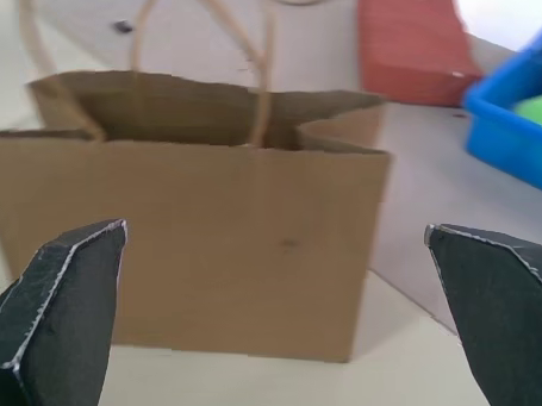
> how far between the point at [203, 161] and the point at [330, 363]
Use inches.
They're about 6.1 in apart.
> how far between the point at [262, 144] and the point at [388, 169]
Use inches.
They're about 2.4 in apart.
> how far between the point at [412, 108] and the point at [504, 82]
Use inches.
They're about 3.3 in apart.
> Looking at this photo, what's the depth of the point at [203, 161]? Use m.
Around 0.209 m.
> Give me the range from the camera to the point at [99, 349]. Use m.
I'd say 0.080 m.
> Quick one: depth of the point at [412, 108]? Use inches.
That's 18.8 in.
